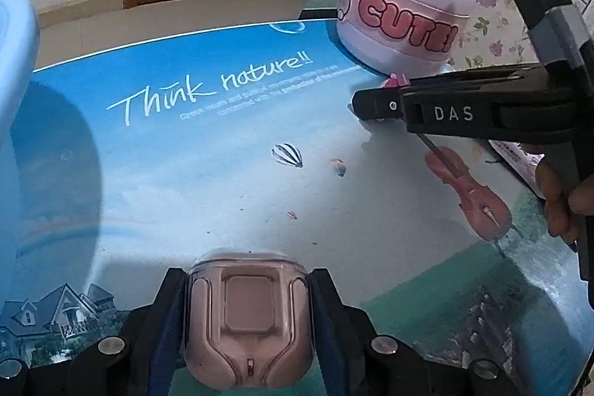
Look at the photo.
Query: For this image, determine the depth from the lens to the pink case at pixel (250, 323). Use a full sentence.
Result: The pink case at pixel (250, 323) is at a depth of 9.6 cm.
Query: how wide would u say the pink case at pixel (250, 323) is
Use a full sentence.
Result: Width-wise, the pink case at pixel (250, 323) comes in at 3.6 cm.
